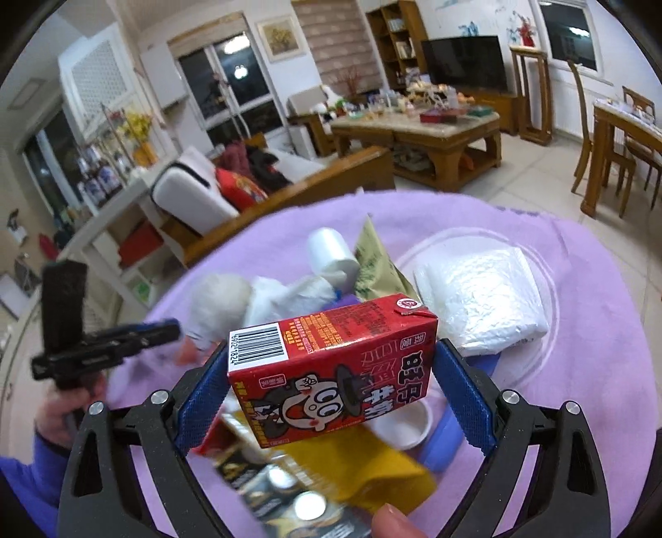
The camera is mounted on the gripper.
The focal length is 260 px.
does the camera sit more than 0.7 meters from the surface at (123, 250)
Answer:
Yes.
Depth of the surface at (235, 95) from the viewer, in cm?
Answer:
Approximately 260.7 centimeters.
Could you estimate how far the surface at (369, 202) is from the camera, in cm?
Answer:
Approximately 34.3 centimeters.
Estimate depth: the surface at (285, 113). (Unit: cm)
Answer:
Approximately 300.0 centimeters.
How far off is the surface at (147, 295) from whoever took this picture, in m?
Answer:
Approximately 1.182 meters.
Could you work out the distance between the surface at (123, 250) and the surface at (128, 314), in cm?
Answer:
Approximately 108.3 centimeters.
